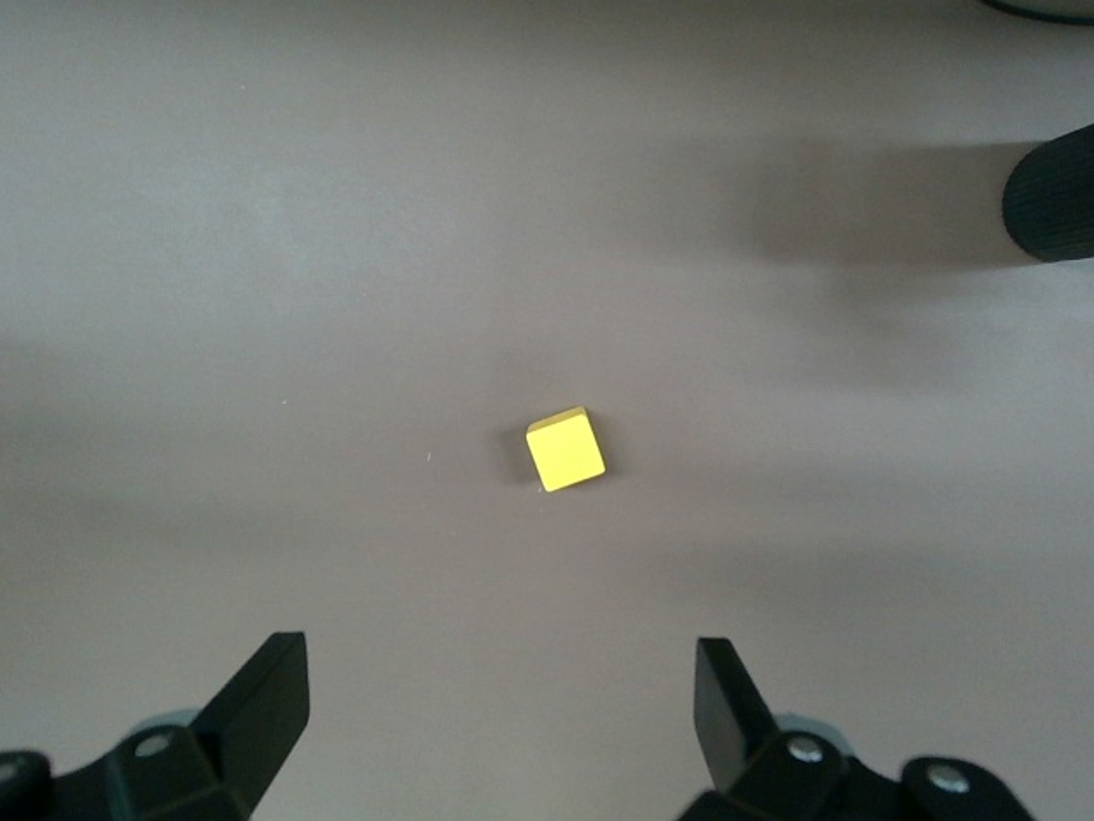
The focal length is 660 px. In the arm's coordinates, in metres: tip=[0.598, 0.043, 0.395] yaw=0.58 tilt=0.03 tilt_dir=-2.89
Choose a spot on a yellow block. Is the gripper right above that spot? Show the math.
Yellow block: pixel (564, 448)
Going straight down, the gripper lands at: (546, 443)
Offset right in the image ≈ 0.015 m
Offset up in the image ≈ -0.005 m
Image right, in the arm's axes = (cos(yaw), sin(yaw)) = (cos(0.58), sin(0.58)) = (0.836, 0.548)
Image up, in the arm's axes = (-sin(yaw), cos(yaw)) = (-0.548, 0.836)
Move = offset right × image right + offset up × image up = 0.015 × (0.836, 0.548) + (-0.005) × (-0.548, 0.836) = (0.015, 0.004) m
New position = tip + move = (0.598, 0.043) + (0.015, 0.004) = (0.613, 0.047) m
Distance to move = √(0.015² + 0.004²) = 0.016 m
Lined up (within 0.02 m)? 0.016 < 0.02, so yes
